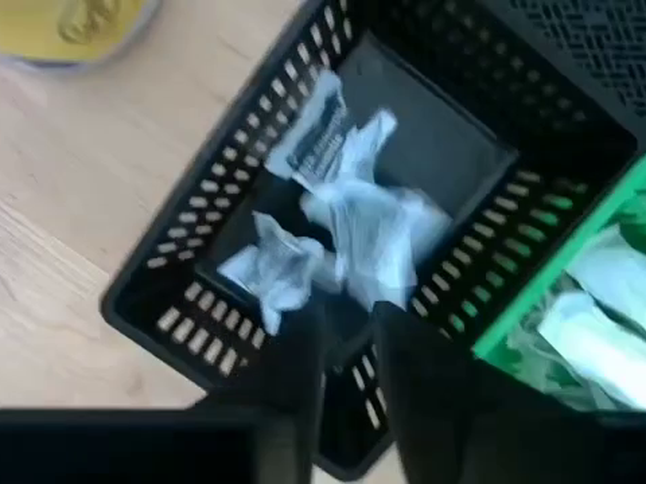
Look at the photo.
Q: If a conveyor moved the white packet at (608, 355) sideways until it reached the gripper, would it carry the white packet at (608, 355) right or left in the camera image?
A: left
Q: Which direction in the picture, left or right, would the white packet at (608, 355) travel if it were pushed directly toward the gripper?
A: left
